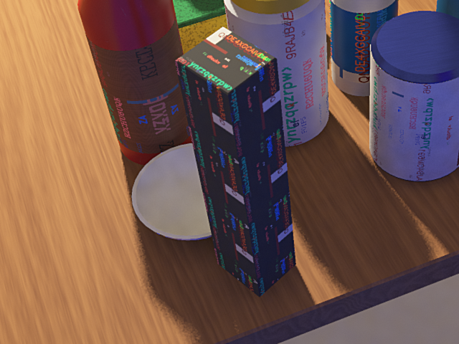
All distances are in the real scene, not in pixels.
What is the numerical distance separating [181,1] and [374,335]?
890 millimetres

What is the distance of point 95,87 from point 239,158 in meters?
0.30

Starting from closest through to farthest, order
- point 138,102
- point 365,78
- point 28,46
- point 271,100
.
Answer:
point 271,100, point 138,102, point 365,78, point 28,46

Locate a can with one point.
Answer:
(415, 96)

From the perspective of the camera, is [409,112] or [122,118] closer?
[409,112]

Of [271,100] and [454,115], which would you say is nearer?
[271,100]

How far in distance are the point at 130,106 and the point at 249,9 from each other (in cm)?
12.0

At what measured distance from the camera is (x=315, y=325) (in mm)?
618

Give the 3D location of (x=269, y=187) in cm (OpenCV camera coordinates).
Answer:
(2.5, 1.0, 54.3)

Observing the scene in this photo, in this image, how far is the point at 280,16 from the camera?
0.60 meters

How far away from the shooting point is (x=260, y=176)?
529 millimetres

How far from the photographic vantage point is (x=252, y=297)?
24.11 inches

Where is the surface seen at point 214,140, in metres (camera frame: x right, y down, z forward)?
(-0.009, -0.019, 0.511)

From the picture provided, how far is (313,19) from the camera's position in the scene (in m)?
0.61

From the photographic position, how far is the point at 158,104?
2.149ft

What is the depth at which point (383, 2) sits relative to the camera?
65.9cm

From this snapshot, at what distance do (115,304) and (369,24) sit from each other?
0.932ft

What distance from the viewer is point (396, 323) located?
4.948 feet
